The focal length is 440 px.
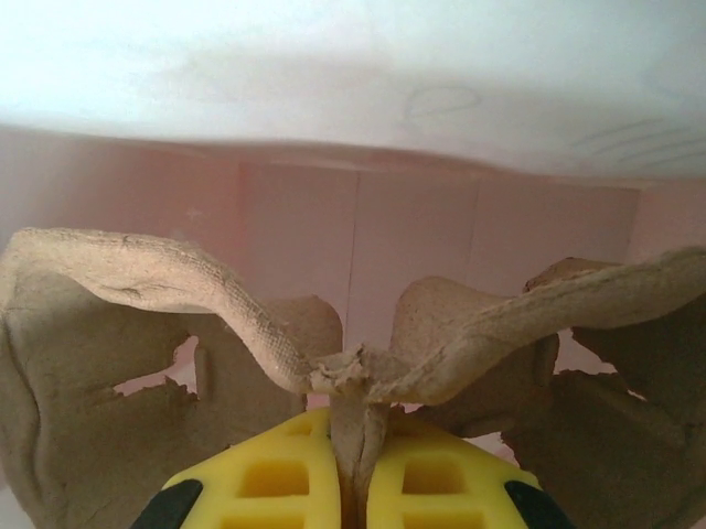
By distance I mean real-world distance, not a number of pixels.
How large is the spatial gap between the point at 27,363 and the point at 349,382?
8.5 cm

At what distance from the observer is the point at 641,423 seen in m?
0.107

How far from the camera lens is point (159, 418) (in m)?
0.123

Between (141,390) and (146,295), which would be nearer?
(146,295)

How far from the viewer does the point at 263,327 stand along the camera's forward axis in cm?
7.0

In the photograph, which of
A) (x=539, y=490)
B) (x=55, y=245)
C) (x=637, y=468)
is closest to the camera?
(x=539, y=490)

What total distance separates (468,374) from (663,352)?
64 millimetres

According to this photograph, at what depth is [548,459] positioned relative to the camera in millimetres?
119

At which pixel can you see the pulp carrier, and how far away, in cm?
[221,298], 7.2 cm

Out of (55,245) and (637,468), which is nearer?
(55,245)

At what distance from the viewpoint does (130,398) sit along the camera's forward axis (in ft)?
0.394

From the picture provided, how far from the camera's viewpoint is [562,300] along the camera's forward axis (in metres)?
0.067

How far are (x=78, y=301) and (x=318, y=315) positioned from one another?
0.058 meters

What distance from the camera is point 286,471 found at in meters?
0.071

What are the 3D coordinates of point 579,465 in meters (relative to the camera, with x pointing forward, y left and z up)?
(0.114, -0.060, -0.052)

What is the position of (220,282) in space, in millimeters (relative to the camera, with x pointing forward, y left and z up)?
(73, 22, -2)

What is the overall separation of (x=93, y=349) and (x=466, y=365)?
9.6 centimetres

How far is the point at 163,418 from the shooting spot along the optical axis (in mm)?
124
